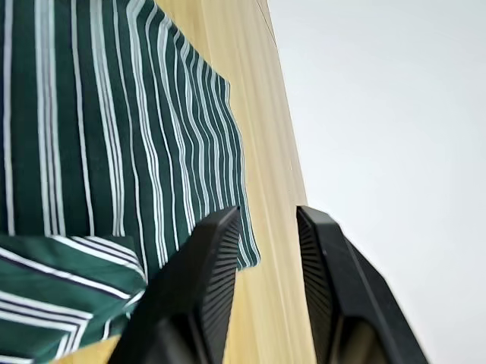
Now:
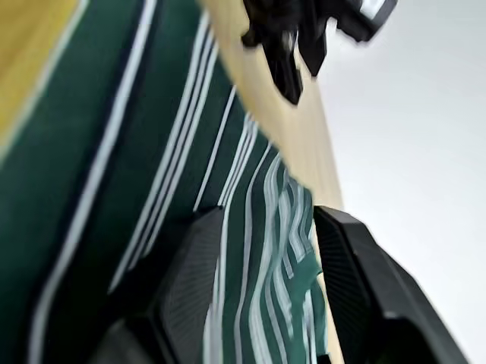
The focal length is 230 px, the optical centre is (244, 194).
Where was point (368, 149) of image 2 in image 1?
[301, 40]
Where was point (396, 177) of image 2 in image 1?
[322, 64]
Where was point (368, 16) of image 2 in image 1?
out of view
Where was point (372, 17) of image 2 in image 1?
out of view
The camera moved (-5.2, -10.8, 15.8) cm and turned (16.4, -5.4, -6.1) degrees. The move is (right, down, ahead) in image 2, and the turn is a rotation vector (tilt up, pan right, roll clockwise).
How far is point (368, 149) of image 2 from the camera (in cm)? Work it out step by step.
Match in image 1: (301, 40)
Lens distortion: small
Without the rotation = (301, 40) rotated by (-16.4, 5.4, 6.1) degrees = (327, 126)
Shift in x = 327 - 368 = -41 px
Pixels from centre = 327 - 244 = 83 px
Depth = (focal length · move right - pixels from centre · move ahead) / shift = (230 · (-5.2) - 83 · 15.8) / (-41) = (-1196 - 1311.4) / (-41) = -2507.4 / (-41) = 61.2 cm
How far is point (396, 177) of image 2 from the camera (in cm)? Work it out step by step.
Match in image 1: (322, 64)
Lens distortion: small
Without the rotation = (322, 64) rotated by (-16.4, 5.4, 6.1) degrees = (347, 147)
Shift in x = 347 - 396 = -49 px
Pixels from centre = 347 - 244 = 103 px
Depth = (focal length · move right - pixels from centre · move ahead) / shift = (230 · (-5.2) - 103 · 15.8) / (-49) = (-1196 - 1627.4) / (-49) = -2823.4 / (-49) = 57.6 cm
